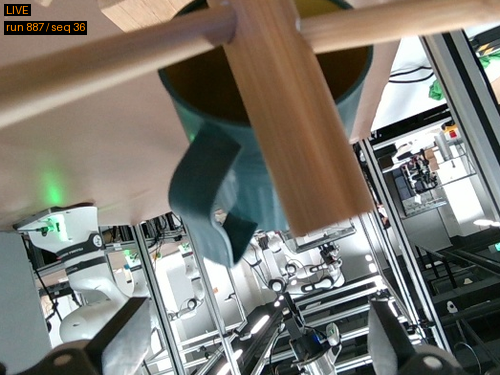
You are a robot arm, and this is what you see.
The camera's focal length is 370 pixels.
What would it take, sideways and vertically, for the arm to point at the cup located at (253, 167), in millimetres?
Left 1 millimeter, up 69 millimeters
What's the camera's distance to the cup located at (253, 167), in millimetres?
143 millimeters
